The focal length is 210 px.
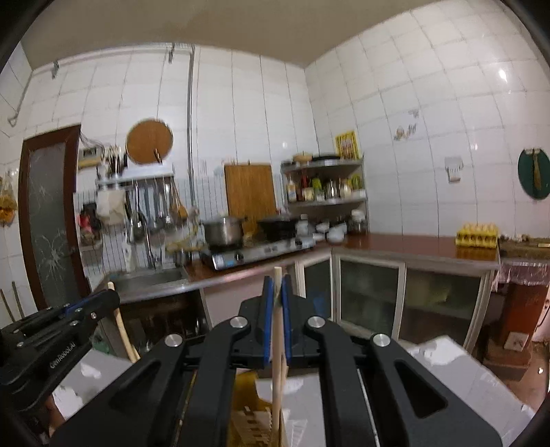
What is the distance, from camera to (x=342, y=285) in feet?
4.67

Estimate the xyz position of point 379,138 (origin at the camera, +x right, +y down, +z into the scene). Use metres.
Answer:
(0.881, -0.749, 1.544)

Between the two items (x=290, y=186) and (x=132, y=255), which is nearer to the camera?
(x=132, y=255)

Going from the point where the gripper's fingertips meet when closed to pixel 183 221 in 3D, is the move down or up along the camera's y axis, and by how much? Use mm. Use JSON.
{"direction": "up", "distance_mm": 67}

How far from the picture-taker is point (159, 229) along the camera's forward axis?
4.126ft

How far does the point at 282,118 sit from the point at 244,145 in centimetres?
53.9

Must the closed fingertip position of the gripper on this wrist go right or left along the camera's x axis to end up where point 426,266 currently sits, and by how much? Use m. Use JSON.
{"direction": "right", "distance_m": 0.768}

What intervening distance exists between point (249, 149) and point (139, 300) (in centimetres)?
143.5

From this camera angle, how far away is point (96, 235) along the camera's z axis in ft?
3.35

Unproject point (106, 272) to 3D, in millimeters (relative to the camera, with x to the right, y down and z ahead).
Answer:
(-1204, 328, 1122)

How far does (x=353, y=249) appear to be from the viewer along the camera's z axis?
128.9cm

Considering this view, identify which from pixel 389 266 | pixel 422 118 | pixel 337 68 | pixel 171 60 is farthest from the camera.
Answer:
pixel 337 68

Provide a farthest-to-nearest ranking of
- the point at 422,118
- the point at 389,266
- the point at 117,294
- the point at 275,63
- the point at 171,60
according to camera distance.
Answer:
the point at 275,63 → the point at 171,60 → the point at 422,118 → the point at 389,266 → the point at 117,294

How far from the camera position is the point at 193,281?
0.97 m

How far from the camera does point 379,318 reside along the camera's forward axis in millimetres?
1179

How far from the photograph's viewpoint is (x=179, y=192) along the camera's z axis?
1417mm

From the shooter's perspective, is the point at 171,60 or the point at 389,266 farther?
the point at 171,60

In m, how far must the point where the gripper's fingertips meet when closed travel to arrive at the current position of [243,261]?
1.05

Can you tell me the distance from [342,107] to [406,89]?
2.364 feet

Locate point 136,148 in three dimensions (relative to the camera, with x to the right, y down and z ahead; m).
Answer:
(-0.998, -0.555, 1.205)

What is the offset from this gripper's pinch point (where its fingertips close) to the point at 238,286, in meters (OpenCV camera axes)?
(-0.205, 0.293, 0.980)

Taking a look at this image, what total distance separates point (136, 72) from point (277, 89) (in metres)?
1.41

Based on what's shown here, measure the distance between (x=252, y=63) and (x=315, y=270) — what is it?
6.743ft

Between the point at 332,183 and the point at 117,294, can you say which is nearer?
the point at 117,294

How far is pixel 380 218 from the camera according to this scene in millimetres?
1689

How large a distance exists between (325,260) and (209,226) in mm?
793

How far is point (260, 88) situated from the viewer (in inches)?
69.79
